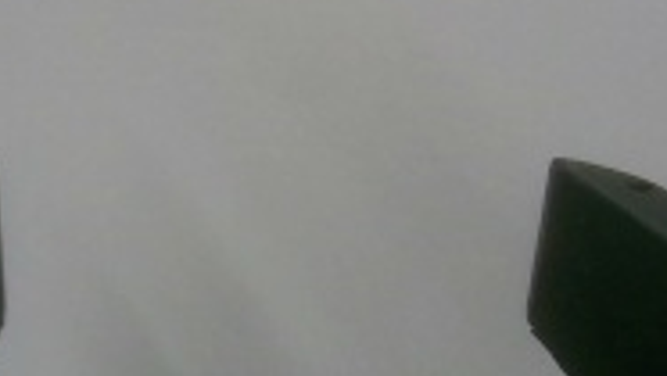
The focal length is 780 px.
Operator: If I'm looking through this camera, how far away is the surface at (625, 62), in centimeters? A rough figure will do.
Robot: It's roughly 26 centimeters from the lens.
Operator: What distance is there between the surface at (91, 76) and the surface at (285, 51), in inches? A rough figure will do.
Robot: About 2 inches apart.
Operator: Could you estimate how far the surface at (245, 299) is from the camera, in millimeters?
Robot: That's 195 millimeters.
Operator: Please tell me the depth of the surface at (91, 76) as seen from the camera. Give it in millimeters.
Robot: 217 millimeters or so.
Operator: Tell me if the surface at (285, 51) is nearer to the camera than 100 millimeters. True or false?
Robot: False
